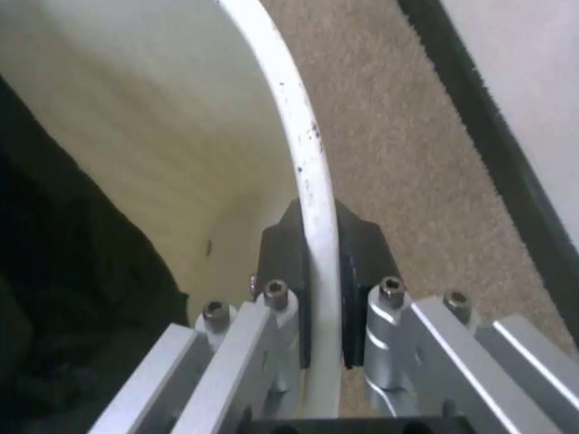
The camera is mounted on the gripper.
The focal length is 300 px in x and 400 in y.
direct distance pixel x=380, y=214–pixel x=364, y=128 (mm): 89
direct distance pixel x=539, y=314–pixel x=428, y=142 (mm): 193
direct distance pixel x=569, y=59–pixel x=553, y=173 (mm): 94
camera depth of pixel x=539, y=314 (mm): 337
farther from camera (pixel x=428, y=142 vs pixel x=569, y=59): pixel x=428, y=142
